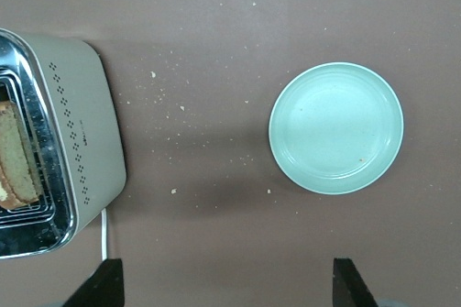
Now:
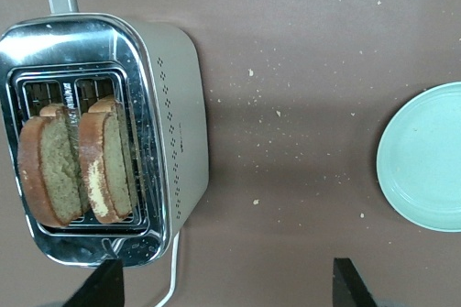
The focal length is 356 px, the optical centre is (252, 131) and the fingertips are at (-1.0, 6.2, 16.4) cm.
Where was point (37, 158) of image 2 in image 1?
out of view
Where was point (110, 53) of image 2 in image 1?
[1, 60]
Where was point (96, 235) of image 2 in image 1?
[7, 225]
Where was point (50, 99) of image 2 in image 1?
out of view
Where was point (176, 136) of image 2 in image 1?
[77, 130]
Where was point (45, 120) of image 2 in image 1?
out of view
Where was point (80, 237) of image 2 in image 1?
out of view
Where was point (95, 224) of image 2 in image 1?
[6, 216]
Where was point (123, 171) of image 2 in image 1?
[25, 163]
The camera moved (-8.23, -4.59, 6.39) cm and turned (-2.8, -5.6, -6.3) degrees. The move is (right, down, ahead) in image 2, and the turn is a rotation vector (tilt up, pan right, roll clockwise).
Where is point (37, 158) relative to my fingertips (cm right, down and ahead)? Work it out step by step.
Match in image 1: out of view, so can't triangulate
Depth ≈ 28.1 cm
Right of the camera ≈ -17.2 cm
Down from the camera ≈ 2.2 cm
Offset = (right, down, depth) - fingertips = (-17.2, 2.2, 28.1) - (-1.0, 6.2, 16.4) = (-16.2, -4.0, 11.7) cm
Between the fingers? no
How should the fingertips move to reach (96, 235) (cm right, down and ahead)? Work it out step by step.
Match in image 1: (7, 225)
Lens distortion: small
Without the rotation = (7, 225) rotated by (2.8, 5.6, 6.3) degrees = (50, 178)
Shift in y = 178 - 235 = -57 px
Pixels from centre = 178 - 131 = 47 px
Depth = (focal length × move down - pixels from centre × move ahead) / shift = (356 × (-4.59) - 47 × 6.39) / (-57) = (-1634.04 - 300.33) / (-57) = -1934.37 / (-57) = 33.9 cm
Right of the camera ≈ -15.0 cm
Down from the camera ≈ 10.0 cm
Offset = (right, down, depth) - fingertips = (-15.0, 10.0, 33.9) - (-1.0, 6.2, 16.4) = (-14.0, 3.8, 17.5) cm
Between the fingers? no
